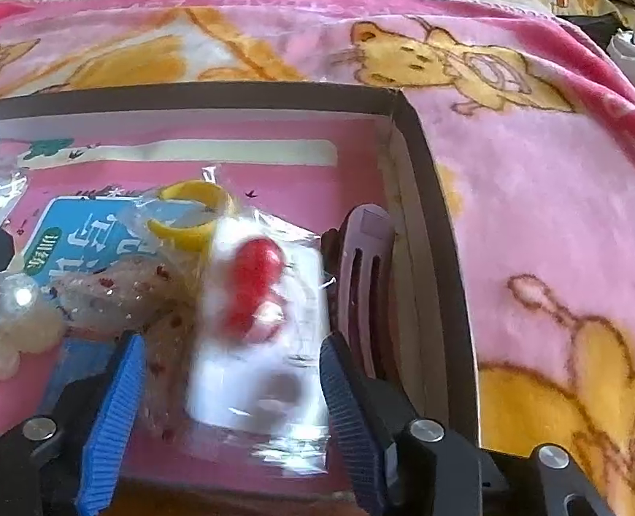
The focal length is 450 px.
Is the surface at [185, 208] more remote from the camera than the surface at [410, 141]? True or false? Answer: false
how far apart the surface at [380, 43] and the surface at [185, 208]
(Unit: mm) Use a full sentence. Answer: In the real scene, the surface at [380, 43] and the surface at [185, 208] are separated by 327 mm, point to point.
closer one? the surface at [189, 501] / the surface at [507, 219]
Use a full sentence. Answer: Between the surface at [189, 501] and the surface at [507, 219], the one closer to the camera is the surface at [189, 501].
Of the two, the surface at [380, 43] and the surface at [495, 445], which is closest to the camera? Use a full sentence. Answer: Between the surface at [380, 43] and the surface at [495, 445], the one more in the foreground is the surface at [495, 445].
